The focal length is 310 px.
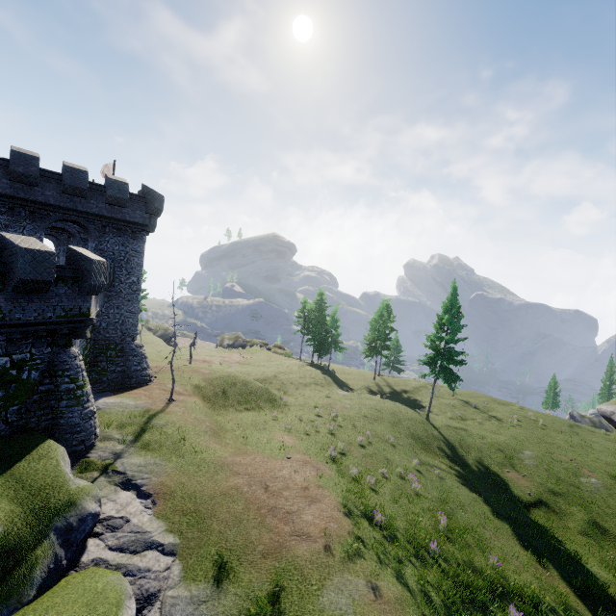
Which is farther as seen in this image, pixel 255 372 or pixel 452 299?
pixel 255 372

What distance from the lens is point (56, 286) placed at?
14156mm

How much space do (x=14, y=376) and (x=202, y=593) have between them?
38.7 feet

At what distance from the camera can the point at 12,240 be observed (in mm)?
12227

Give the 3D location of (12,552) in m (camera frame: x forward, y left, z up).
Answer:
(9.69, 9.28, -7.70)

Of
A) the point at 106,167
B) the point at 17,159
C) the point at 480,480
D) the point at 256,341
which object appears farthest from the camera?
the point at 256,341

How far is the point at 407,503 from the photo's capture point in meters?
18.7

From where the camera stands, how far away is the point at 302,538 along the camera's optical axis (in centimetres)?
1223

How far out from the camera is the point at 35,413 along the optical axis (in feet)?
46.9

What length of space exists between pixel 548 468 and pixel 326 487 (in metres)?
25.2

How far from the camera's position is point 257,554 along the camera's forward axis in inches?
465

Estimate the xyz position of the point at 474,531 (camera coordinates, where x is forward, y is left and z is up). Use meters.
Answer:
(18.61, -10.03, -13.52)

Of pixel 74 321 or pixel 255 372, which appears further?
pixel 255 372

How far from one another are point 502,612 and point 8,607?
17902 millimetres

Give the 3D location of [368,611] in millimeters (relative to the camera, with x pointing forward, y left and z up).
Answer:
(9664, -1888, -9528)

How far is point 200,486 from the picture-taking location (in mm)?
14633

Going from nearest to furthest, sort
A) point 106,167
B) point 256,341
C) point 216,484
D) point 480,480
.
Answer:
point 216,484, point 480,480, point 106,167, point 256,341

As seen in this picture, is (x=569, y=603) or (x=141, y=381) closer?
(x=569, y=603)

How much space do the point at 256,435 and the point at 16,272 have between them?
53.0 ft

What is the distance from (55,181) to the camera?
810 inches

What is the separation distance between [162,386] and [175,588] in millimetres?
16427

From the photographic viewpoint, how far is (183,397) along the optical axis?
23.9m

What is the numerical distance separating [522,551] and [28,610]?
23709 millimetres
